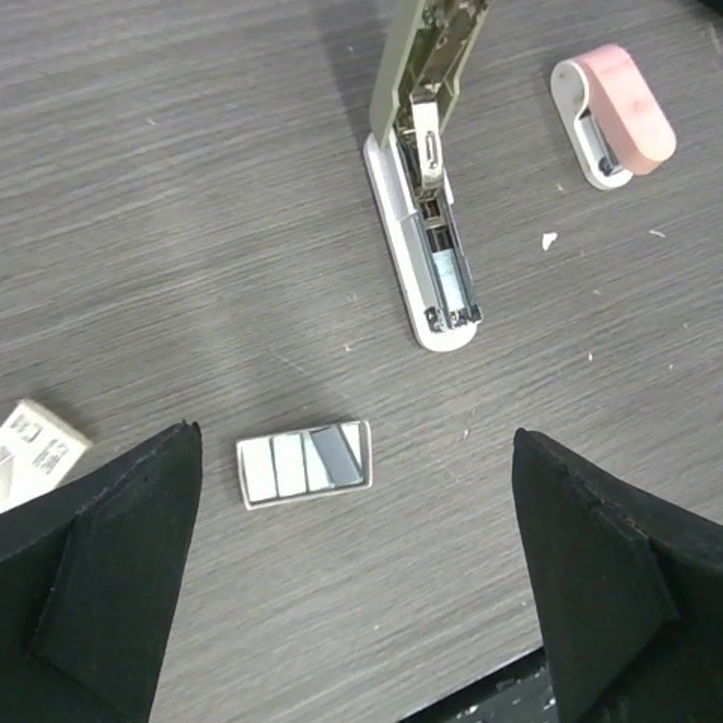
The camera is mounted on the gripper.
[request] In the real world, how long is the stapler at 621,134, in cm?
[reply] 6.1 cm.
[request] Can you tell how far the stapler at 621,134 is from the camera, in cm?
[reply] 29.7 cm.
